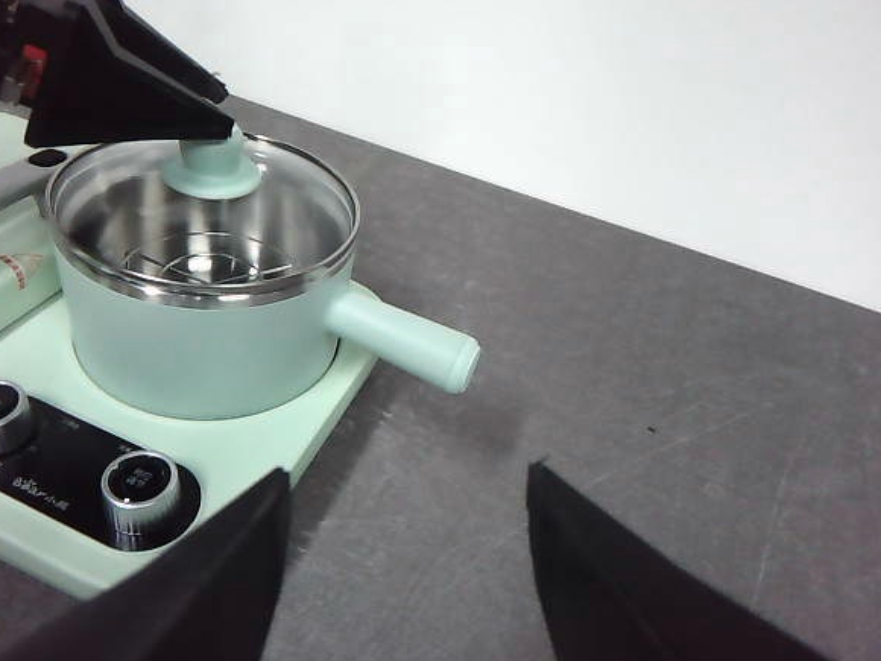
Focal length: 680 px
### As pictured, are the gripper fingers to the right or the left of the pot @ column 210, row 307?
Right

### Hey, if someone wanted to slide the lid @ column 160, row 243 so it lines up with the gripper, would they push it right or left in the photo?
Right

